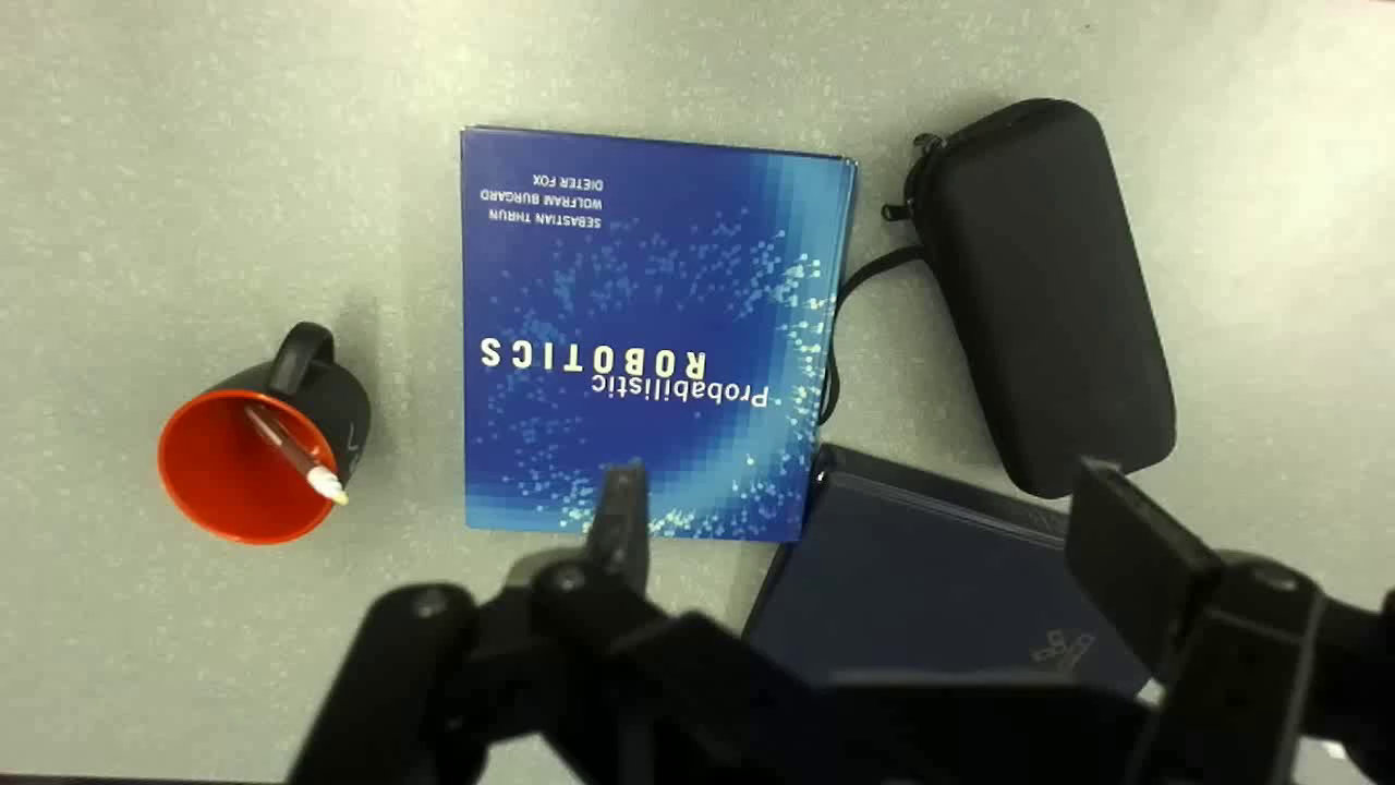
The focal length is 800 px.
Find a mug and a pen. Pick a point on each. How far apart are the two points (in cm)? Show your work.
Mug: at (242, 474), depth: about 46.5 cm
Pen: at (295, 449), depth: about 43.2 cm
Difference across the image: about 5.1 cm
Depth difference = 46.5 - 43.2 = 3.3 cm
Straight-line distance = sqrt(difference across the image^2 + depth difference^2) = sqrt(5.1^2 + 3.3^2) = 6.1 cm
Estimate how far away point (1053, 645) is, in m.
0.526
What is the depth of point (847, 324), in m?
0.482
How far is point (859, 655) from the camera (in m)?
0.541
